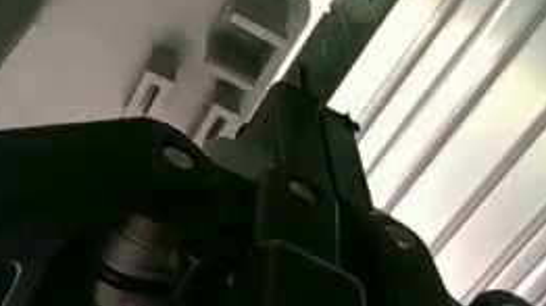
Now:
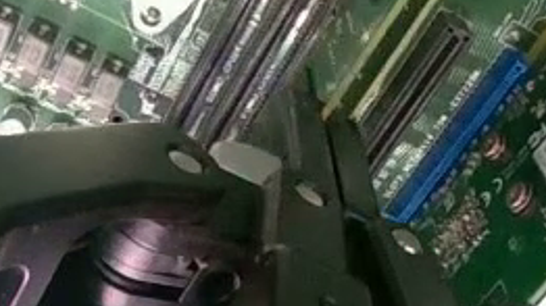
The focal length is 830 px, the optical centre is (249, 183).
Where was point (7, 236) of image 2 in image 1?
on the gripper
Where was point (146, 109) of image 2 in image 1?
out of view
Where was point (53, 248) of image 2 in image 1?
on the gripper
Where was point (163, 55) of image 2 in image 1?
out of view
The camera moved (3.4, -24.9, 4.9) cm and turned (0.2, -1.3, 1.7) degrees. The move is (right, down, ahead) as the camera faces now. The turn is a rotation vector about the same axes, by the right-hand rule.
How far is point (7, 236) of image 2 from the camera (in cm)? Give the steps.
Same point in image 1: it moves with the camera, so can't triangulate
Depth ≈ 8.9 cm
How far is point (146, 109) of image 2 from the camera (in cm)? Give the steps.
Same point in image 1: out of view, so can't triangulate
Depth ≈ 22.4 cm
